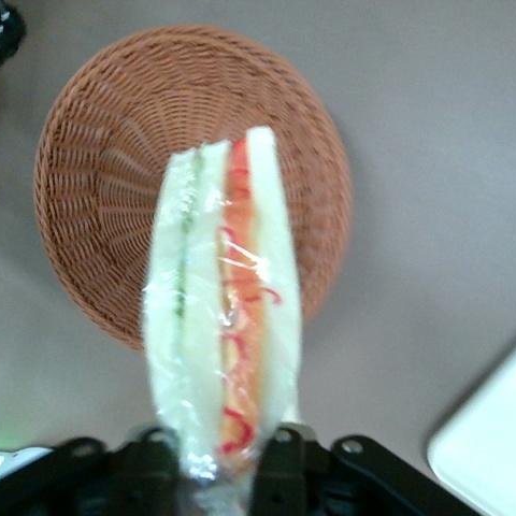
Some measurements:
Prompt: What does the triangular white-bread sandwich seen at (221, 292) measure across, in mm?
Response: 48

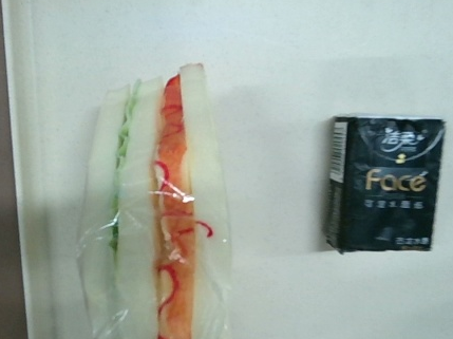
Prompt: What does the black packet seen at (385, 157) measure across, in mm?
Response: 54

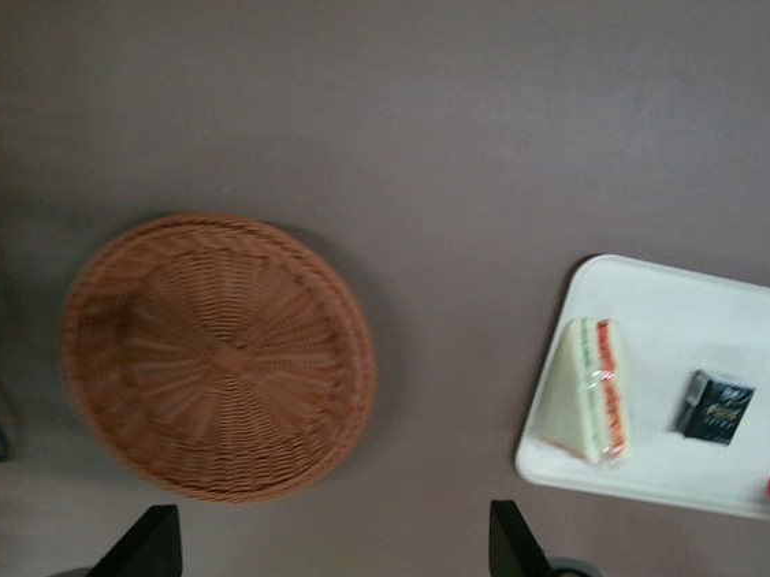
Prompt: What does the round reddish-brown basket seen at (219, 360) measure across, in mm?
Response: 286

